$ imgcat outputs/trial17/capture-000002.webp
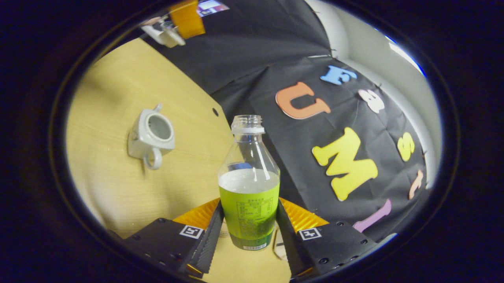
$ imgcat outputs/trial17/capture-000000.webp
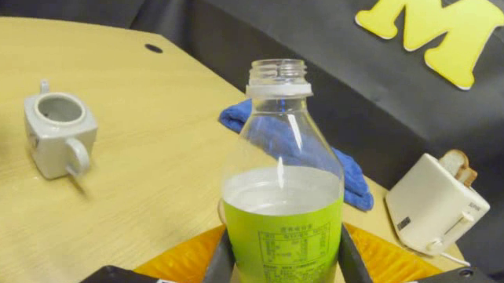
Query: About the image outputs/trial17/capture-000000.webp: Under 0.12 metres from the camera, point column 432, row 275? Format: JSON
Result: {"estimate": true}
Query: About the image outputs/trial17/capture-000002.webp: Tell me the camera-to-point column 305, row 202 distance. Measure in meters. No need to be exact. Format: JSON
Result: {"estimate_m": 0.49}
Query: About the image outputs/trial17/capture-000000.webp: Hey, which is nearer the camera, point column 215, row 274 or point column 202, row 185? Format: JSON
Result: {"estimate": "point column 215, row 274"}
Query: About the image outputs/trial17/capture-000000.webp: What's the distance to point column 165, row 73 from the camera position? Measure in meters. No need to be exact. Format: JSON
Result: {"estimate_m": 0.55}
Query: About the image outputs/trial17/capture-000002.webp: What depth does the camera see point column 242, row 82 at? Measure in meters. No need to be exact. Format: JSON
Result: {"estimate_m": 0.95}
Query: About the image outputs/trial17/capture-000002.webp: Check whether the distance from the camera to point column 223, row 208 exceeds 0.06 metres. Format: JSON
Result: {"estimate": true}
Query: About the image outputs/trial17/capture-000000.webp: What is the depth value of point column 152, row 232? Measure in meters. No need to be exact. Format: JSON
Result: {"estimate_m": 0.18}
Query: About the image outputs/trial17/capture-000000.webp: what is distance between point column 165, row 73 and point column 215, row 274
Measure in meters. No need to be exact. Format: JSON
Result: {"estimate_m": 0.55}
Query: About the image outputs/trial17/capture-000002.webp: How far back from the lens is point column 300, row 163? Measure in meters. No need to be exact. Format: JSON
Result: {"estimate_m": 0.58}
